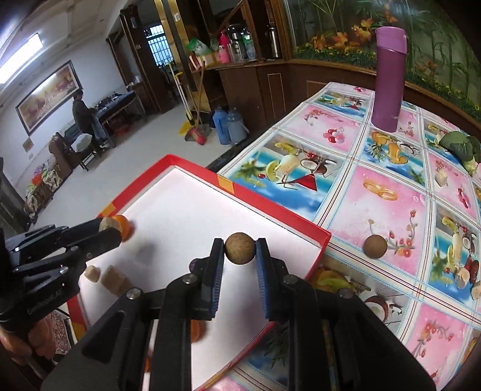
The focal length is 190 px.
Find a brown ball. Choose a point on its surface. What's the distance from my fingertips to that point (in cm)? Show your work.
Where the fingertips would meet: at (239, 249), depth ≈ 12.9 cm
Brown ball: at (239, 244), depth ≈ 11.7 cm
Ahead = object depth - fingertip depth = 11.7 - 12.9 = -1.2 cm
Right of the fingertips ≈ 0.0 cm
Down from the fingertips ≈ -0.7 cm
Straight-line distance = √(ahead² + right² + down²) = √((-1.2)² + 0.0² + (-0.7)²) = 1.4 cm
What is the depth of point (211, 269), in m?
0.087
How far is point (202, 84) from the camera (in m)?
1.623
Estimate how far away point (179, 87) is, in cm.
180.5
